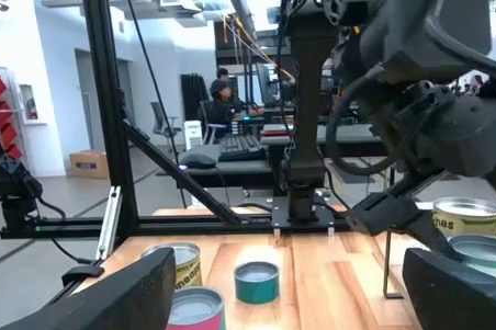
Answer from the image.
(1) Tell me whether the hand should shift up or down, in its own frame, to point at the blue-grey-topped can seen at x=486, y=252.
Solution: down
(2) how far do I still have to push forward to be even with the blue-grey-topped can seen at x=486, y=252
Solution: 7.3 in
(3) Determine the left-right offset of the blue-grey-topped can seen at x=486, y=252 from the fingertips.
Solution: 7.6 in to the right
